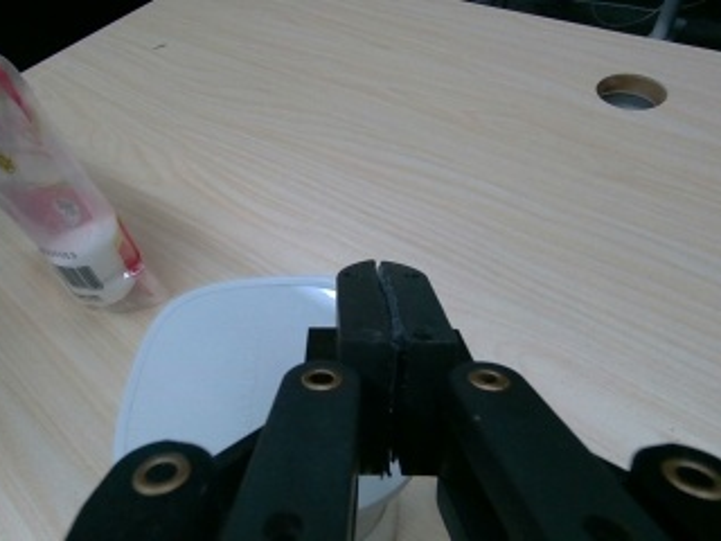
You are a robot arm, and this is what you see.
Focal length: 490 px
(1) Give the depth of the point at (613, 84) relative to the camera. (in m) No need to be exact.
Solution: 0.41 meters
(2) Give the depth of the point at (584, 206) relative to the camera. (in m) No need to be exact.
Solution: 0.32 meters
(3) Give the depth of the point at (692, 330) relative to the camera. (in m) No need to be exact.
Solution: 0.26 meters
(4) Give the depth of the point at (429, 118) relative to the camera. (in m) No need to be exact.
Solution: 0.39 meters
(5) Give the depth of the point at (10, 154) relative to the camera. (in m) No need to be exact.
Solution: 0.20 meters
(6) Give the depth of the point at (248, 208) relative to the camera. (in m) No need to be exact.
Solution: 0.35 meters
